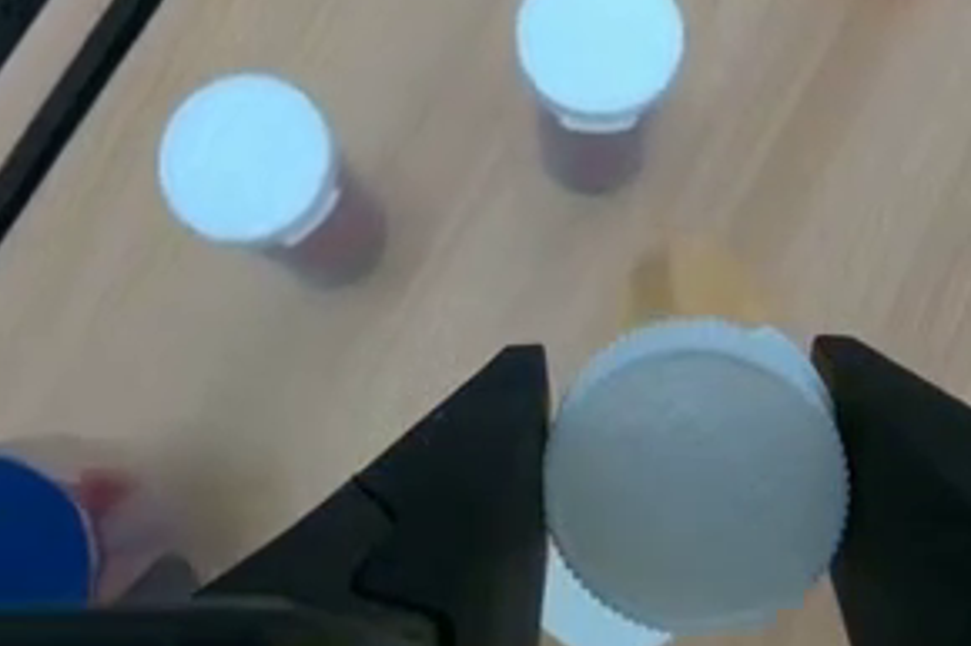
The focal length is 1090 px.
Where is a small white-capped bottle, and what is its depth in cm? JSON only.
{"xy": [262, 192], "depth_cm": 16.2}
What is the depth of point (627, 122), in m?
0.171
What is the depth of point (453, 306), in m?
0.220
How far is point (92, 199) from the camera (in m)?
0.223
